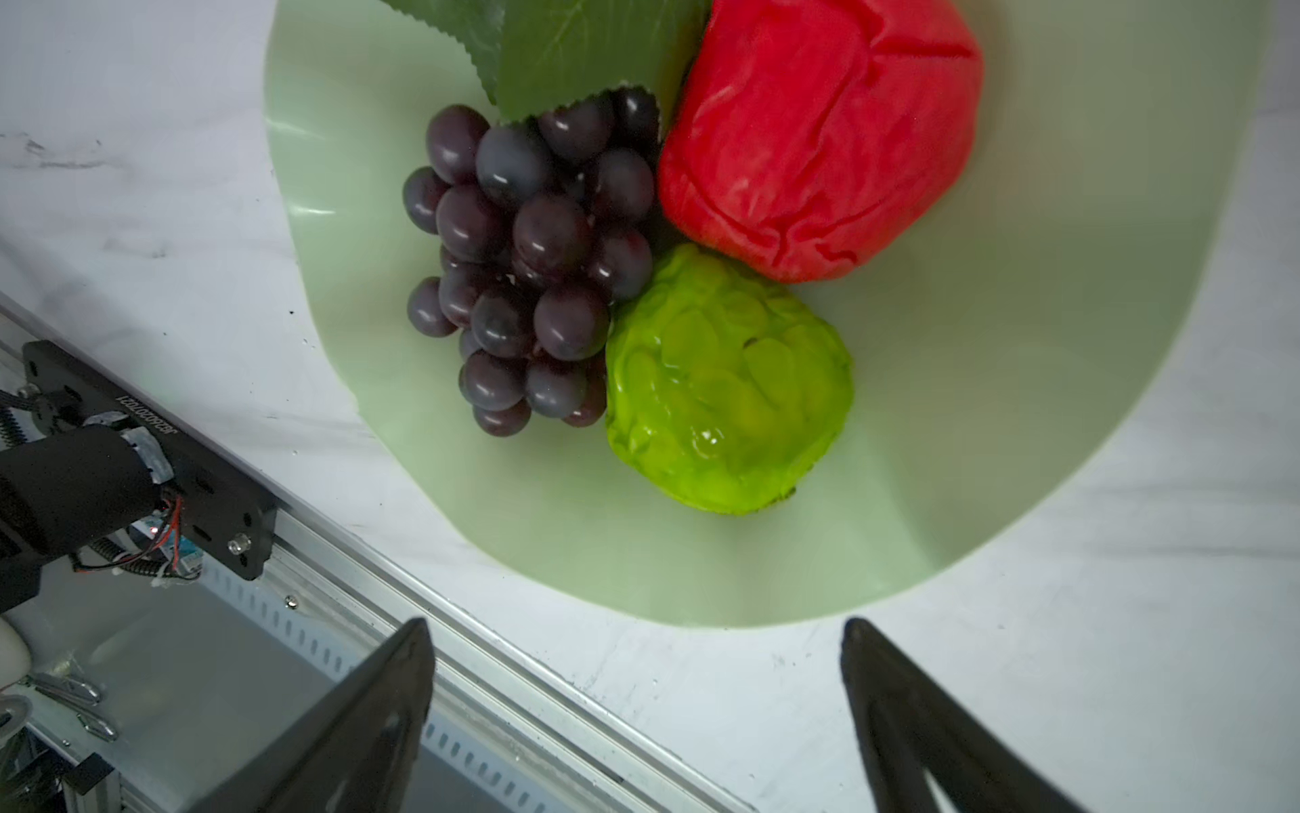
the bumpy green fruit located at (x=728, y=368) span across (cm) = 6.1
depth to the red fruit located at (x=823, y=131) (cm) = 9.2
